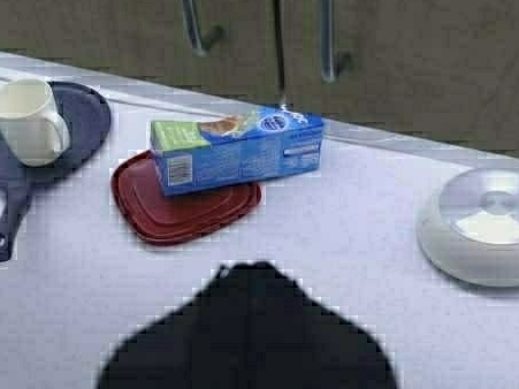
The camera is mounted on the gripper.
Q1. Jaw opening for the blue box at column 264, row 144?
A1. My estimate is 7.1 cm.

